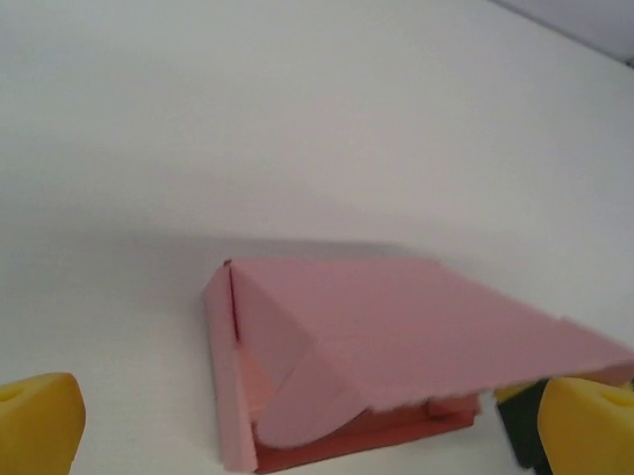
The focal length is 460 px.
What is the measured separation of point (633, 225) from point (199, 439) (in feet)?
1.809

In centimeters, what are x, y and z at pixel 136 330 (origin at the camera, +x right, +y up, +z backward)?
(-9.9, -5.1, -25.0)

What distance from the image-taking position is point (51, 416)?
0.272 ft

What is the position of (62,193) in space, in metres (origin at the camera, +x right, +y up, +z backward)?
(-0.146, 0.025, -0.257)

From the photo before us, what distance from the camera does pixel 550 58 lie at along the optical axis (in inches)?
23.88

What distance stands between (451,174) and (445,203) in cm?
3.5

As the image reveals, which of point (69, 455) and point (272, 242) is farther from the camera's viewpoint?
point (272, 242)

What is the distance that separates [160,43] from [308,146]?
130mm

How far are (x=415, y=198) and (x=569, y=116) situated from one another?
320 millimetres

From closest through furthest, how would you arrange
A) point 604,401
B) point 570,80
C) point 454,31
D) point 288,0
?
point 604,401 → point 288,0 → point 454,31 → point 570,80

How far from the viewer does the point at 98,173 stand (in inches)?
10.63

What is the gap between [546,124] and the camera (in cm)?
53.8

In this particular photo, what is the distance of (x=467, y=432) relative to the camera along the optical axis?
0.329 meters

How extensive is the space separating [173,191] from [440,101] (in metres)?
0.293

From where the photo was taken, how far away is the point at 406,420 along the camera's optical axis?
0.300 metres

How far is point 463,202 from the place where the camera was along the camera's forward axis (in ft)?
1.369

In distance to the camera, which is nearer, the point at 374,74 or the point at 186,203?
the point at 186,203

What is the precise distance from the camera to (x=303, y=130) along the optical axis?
0.357 meters

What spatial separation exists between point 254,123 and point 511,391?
9.55 inches

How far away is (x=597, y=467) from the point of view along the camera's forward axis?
7.8cm

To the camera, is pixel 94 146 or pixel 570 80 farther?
pixel 570 80

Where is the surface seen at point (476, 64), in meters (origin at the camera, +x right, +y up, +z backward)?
(0.181, 0.196, -0.513)

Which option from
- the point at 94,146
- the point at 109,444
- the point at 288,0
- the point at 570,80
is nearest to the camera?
the point at 109,444
